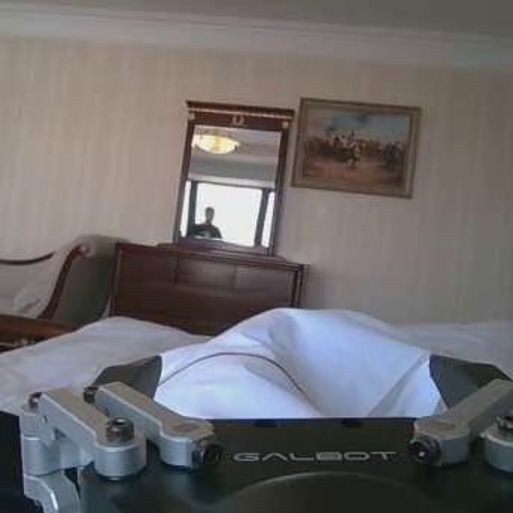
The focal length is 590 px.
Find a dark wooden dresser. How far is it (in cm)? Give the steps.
Location: (194, 291)
Endpoints: (116, 281), (299, 302)
Size in pixels = √((299 - 116)² + (302 - 281)²) = 184 px
Actual size ≈ 109.0 cm
Depth = focal length × actual size / size in pixels = 590 × 109.0 / 184 = 349.5 cm
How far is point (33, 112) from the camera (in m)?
4.066
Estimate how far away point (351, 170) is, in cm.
378.9
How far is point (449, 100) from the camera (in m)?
3.744
